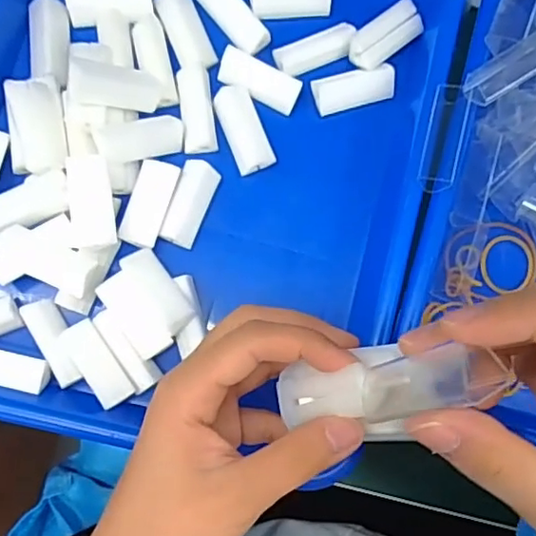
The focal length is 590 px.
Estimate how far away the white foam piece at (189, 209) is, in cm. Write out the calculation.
Edges: (206, 161), (171, 243)
Actual size: about 4.8 cm
Size in the image = sqrt((206 - 171)^2 + (243 - 161)^2) = 89 px
Depth = focal length * actual size / size in the image = 590 * 4.8 / 89 = 31.8 cm
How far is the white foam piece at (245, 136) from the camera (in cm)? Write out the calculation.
Edges: (224, 85), (259, 171)
Actual size: about 5.2 cm
Size in the image = sqrt((259 - 224)^2 + (171 - 85)^2) = 93 px
Depth = focal length * actual size / size in the image = 590 * 5.2 / 93 = 33.0 cm
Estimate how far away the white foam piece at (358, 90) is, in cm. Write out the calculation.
Edges: (313, 100), (395, 78)
Actual size: about 4.9 cm
Size in the image = sqrt((395 - 313)^2 + (100 - 78)^2) = 85 px
Depth = focal length * actual size / size in the image = 590 * 4.9 / 85 = 34.0 cm
